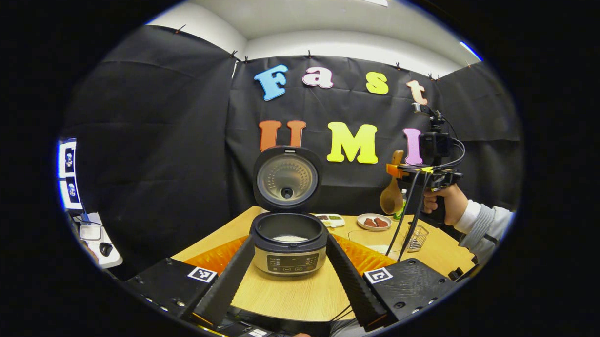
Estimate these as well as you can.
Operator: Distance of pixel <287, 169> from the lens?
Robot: It's roughly 0.46 m from the lens.
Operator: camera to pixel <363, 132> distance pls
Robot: Its depth is about 0.96 m.
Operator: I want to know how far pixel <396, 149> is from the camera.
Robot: The camera is 0.92 m from pixel <396, 149>.
